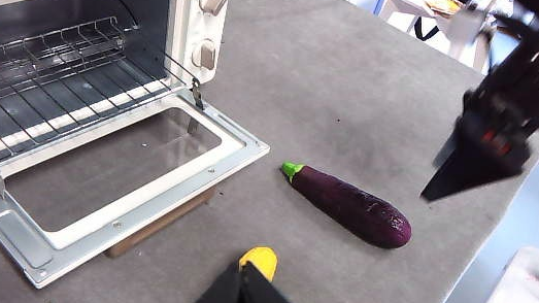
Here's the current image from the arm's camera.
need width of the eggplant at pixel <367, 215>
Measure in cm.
Roughly 4.5 centimeters
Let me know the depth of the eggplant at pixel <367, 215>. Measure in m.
Roughly 0.516 meters
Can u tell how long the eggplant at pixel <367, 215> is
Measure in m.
Roughly 0.154 meters
